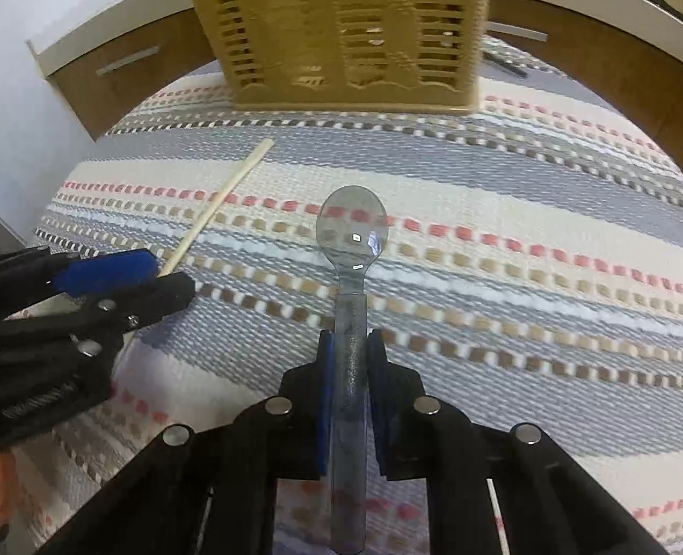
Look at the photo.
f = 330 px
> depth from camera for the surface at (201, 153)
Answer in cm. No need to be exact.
Roughly 21 cm.
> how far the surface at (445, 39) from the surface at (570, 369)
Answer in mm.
Roughly 184 mm in a straight line.
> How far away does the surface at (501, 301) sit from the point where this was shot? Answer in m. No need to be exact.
I'd estimate 0.14 m.
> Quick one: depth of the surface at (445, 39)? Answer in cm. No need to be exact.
15 cm, roughly.
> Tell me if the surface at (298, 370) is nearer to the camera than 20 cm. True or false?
True.
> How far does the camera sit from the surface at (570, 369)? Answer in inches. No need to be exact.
That's 5 in.
